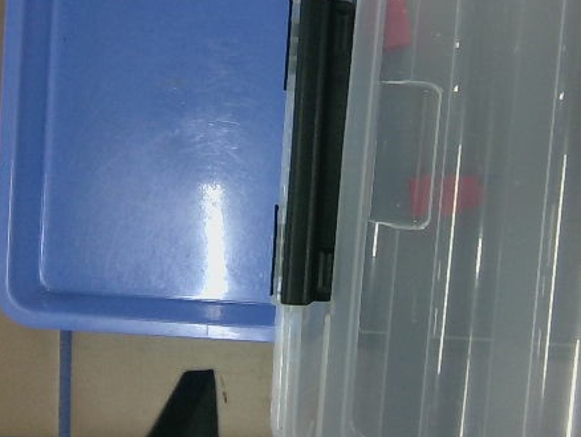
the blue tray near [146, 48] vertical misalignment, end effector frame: 10.8 centimeters up.
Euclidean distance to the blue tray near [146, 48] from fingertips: 43.4 centimeters.
